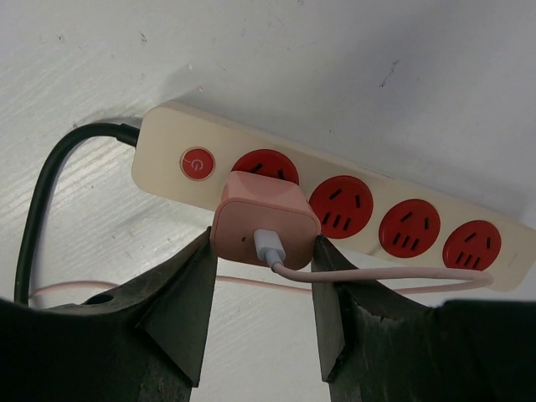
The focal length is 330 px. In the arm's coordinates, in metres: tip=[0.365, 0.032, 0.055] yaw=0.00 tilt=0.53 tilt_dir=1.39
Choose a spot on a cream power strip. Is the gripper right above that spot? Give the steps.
Cream power strip: at (374, 194)
Going straight down, the gripper lands at: (262, 240)
Offset right in the image ≈ 0.063 m
Offset up in the image ≈ 0.009 m
Image right, in the arm's axes = (cos(yaw), sin(yaw)) = (cos(0.00), sin(0.00)) = (1.000, 0.000)
Image up, in the arm's axes = (-sin(yaw), cos(yaw)) = (0.000, 1.000)
Move = offset right · image right + offset up · image up = 0.063 · (1.000, 0.000) + 0.009 · (0.000, 1.000) = (0.063, 0.009) m
Goal = tip + move = (0.365, 0.032) + (0.063, 0.009) = (0.428, 0.041) m
Length of the move = √(0.063² + 0.009²) = 0.064 m
Lined up (within 0.02 m)? 0.064 ≥ 0.02, so no
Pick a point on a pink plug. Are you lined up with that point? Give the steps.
Pink plug: at (263, 215)
Going straight down, the gripper lands at: (262, 240)
Offset right in the image ≈ -0.001 m
Offset up in the image ≈ 0.019 m
Image right, in the arm's axes = (cos(yaw), sin(yaw)) = (cos(0.00), sin(0.00)) = (1.000, 0.000)
Image up, in the arm's axes = (-sin(yaw), cos(yaw)) = (0.000, 1.000)
Move = offset right · image right + offset up · image up = -0.001 · (1.000, 0.000) + 0.019 · (0.000, 1.000) = (-0.001, 0.019) m
Goal = tip + move = (0.365, 0.032) + (-0.001, 0.019) = (0.364, 0.051) m
Length of the move = √((-0.001)² + 0.019²) = 0.019 m
Lined up (within 0.02 m)? 0.019 < 0.02, so yes
